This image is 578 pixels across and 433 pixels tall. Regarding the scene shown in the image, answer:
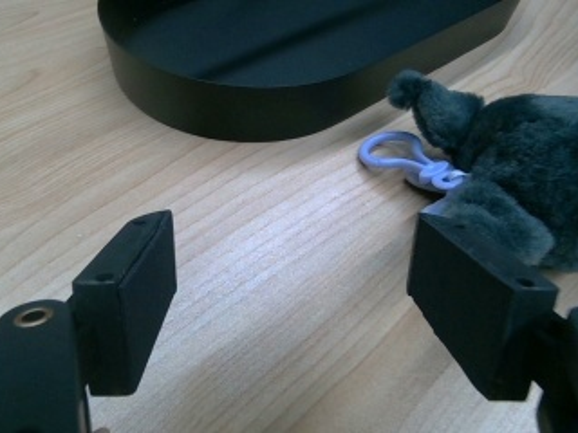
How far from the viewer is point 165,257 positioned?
89 mm

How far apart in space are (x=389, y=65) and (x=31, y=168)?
6.81 inches

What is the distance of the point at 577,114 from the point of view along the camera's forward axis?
0.140 metres

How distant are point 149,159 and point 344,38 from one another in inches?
5.84

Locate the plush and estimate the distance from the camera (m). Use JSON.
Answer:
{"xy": [544, 170], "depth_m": 0.132}

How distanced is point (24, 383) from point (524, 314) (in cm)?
7.7

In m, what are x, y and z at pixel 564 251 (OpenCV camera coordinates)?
(0.088, 0.011, 0.133)

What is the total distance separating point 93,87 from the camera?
0.198m

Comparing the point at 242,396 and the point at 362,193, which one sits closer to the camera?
the point at 242,396

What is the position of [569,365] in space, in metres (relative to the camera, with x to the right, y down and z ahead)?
(0.042, 0.022, 0.062)

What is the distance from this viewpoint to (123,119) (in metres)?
0.185

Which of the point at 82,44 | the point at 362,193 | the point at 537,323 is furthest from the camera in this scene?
the point at 82,44

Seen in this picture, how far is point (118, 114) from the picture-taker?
18.7cm

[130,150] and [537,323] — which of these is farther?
[130,150]

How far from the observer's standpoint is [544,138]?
5.34 inches

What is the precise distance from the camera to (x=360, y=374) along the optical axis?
127 mm

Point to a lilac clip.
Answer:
(400, 156)

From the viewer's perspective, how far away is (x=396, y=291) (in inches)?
5.79

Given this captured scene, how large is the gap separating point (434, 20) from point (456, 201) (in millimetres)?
189
